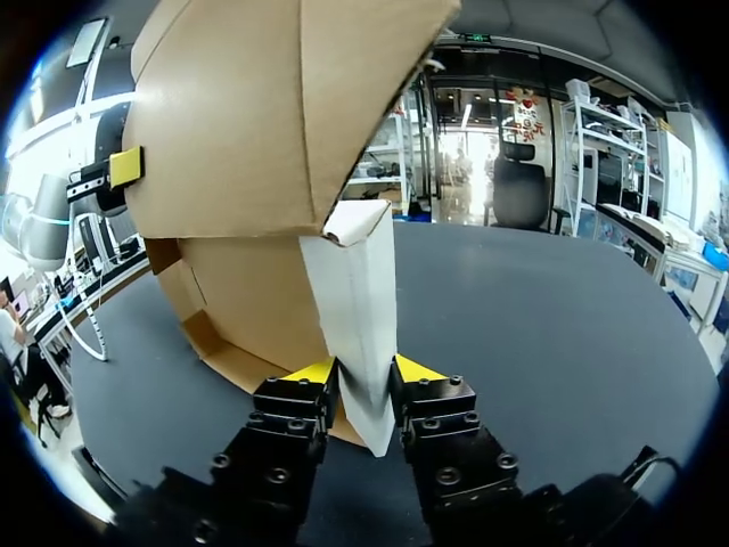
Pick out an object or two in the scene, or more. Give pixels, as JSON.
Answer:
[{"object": "box", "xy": [252, 127]}]

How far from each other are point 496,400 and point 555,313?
0.14 meters

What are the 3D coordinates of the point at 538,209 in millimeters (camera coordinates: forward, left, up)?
(1438, -1300, 491)

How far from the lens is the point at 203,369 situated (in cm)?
18.3

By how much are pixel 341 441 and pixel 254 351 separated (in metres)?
0.12

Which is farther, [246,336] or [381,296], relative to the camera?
[246,336]

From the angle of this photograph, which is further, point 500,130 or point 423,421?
point 500,130

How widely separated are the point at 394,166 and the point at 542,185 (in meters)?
1.64

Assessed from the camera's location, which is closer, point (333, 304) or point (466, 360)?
point (333, 304)

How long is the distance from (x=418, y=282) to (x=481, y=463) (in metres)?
0.26

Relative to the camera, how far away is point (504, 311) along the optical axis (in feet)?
0.74

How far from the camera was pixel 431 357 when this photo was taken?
0.19 m

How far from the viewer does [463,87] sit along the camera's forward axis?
2923mm

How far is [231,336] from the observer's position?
210 millimetres

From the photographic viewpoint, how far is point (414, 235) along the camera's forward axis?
0.47m

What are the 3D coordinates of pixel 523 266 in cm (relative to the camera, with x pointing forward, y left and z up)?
(31.1, -23.8, 1.2)

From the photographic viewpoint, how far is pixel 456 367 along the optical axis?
0.564 ft

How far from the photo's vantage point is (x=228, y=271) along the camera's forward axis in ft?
0.53
